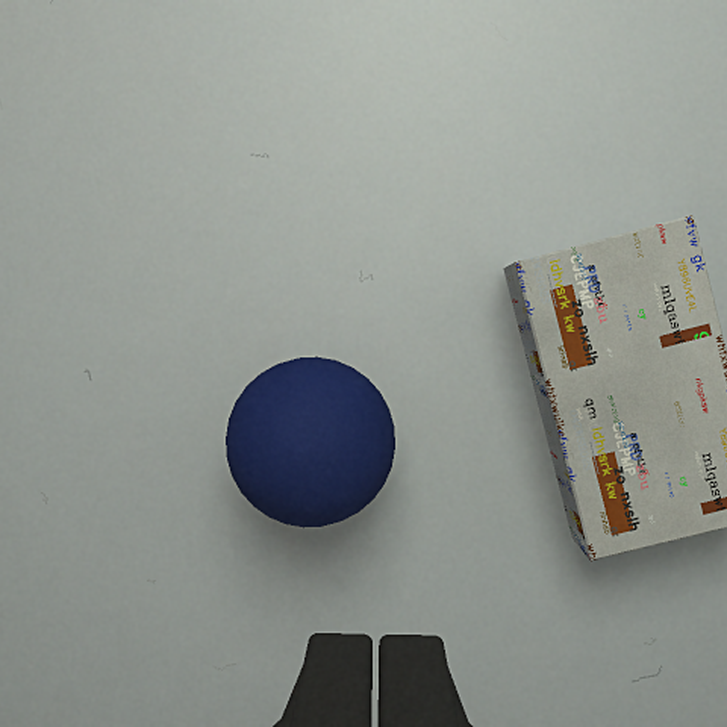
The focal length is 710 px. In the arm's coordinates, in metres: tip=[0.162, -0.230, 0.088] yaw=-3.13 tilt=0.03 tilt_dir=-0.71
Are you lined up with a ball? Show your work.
Ball: pixel (311, 441)
Going straight down, the gripper lands at: (388, 478)
Error right in the image: about -0.024 m
Error up in the image: about 0.024 m
Image right, in the arm's axes = (cos(yaw), sin(yaw)) = (cos(-3.13), sin(-3.13)) = (-1.000, -0.012)
Image up, in the arm's axes = (-sin(yaw), cos(yaw)) = (0.012, -1.000)
Move = error right * image right + error up * image up = -0.024 * (-1.000, -0.012) + 0.024 * (0.012, -1.000) = (0.024, -0.024) m
New position = tip + move = (0.162, -0.230) + (0.024, -0.024) = (0.186, -0.254) m
Distance to move = sqrt(0.024^2 + (-0.024)^2) = 0.034 m
Lined up (within 0.02 m)? 0.034 >= 0.02, so no
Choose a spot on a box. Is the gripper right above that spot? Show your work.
Box: pixel (635, 390)
Going straight down, the gripper lands at: (388, 478)
Error right in the image: about 0.084 m
Error up in the image: about 0.039 m
Image right, in the arm's axes = (cos(yaw), sin(yaw)) = (cos(-3.13), sin(-3.13)) = (-1.000, -0.012)
Image up, in the arm's axes = (-sin(yaw), cos(yaw)) = (0.012, -1.000)
Move = error right * image right + error up * image up = 0.084 * (-1.000, -0.012) + 0.039 * (0.012, -1.000) = (-0.084, -0.040) m
New position = tip + move = (0.162, -0.230) + (-0.084, -0.040) = (0.078, -0.270) m
Distance to move = sqrt((-0.084)^2 + (-0.040)^2) = 0.093 m
Lined up (within 0.02 m)? 0.093 >= 0.02, so no
